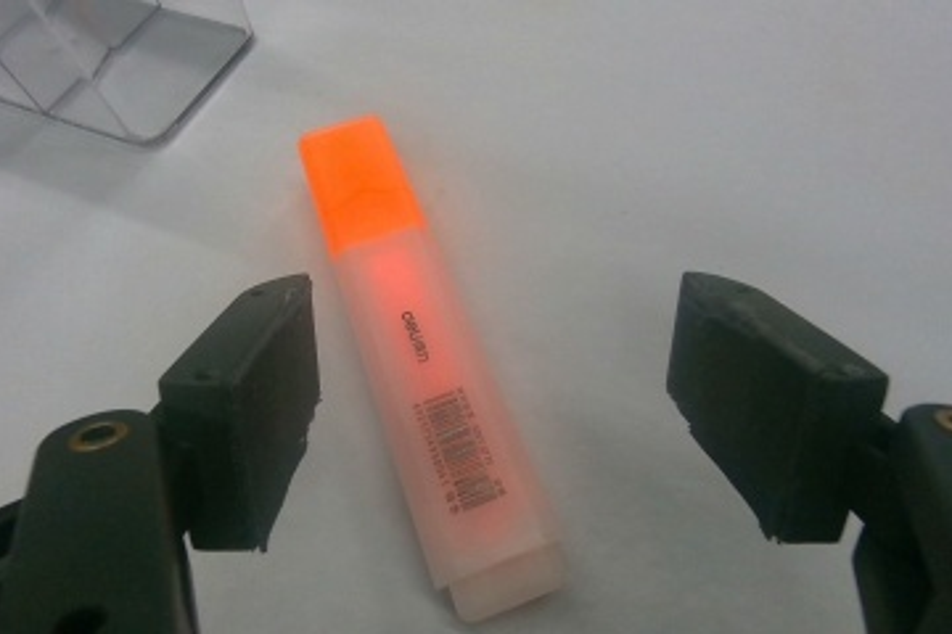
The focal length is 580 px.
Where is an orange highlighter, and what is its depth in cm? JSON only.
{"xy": [424, 384], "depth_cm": 11.6}
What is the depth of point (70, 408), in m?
0.134
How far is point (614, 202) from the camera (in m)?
0.156
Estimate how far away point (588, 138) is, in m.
0.167
